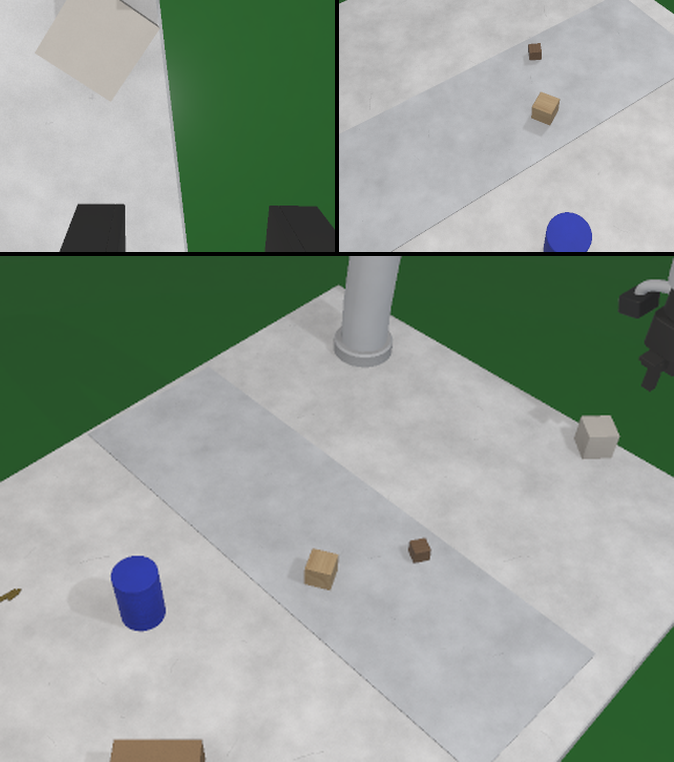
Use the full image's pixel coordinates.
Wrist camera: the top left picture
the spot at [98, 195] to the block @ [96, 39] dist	11.1 centimetres
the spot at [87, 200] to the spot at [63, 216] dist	2.0 centimetres
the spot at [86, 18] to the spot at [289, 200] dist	128.6 centimetres
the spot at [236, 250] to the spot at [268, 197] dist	23.2 centimetres
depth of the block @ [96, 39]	16.3 centimetres
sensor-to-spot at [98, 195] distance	23.5 centimetres
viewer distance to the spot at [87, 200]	23.5 centimetres
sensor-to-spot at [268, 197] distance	131.3 centimetres
